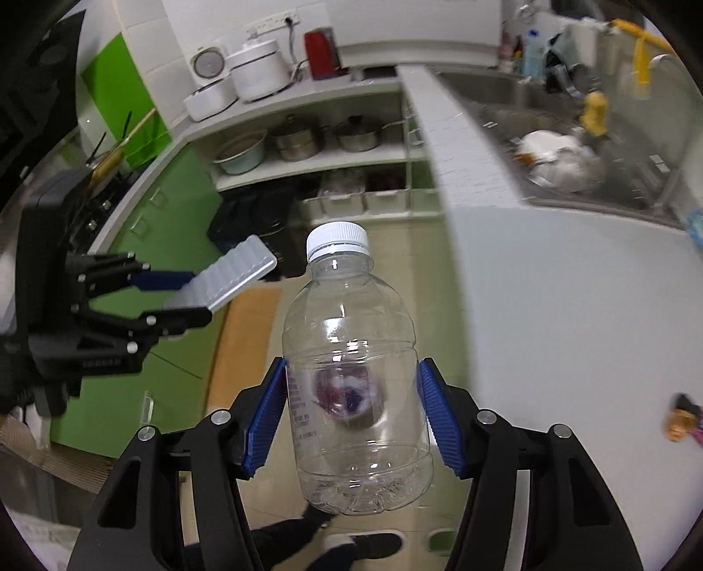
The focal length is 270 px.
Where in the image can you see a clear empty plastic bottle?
[352,374]

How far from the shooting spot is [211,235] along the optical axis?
41.67 inches

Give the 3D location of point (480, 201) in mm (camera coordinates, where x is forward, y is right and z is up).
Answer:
(245, 131, 100)

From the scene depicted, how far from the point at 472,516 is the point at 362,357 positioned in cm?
6.6

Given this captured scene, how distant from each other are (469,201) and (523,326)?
0.465 feet

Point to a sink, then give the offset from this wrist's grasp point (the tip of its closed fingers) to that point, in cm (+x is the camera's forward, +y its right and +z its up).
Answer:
(563, 154), offset (14.1, 31.3, 25.4)

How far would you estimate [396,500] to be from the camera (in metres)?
0.078

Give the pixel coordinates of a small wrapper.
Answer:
(683, 417)

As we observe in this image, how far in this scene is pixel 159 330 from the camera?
139 millimetres

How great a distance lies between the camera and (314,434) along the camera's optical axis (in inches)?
3.59

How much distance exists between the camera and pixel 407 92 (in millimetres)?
455

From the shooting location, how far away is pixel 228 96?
0.843 meters

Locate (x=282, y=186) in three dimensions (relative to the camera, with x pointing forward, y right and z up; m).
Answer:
(1.133, -0.328, 0.514)

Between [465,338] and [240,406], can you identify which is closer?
[240,406]

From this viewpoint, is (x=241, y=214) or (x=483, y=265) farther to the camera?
(x=241, y=214)

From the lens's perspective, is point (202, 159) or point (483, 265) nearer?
point (483, 265)

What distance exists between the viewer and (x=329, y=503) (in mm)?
79

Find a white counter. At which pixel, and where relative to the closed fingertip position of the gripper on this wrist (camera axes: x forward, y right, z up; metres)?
(549,308), offset (0.046, 0.156, 0.029)

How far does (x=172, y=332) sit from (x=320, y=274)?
11.5cm

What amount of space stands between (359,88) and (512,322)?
0.912m

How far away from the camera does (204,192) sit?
3.413 feet
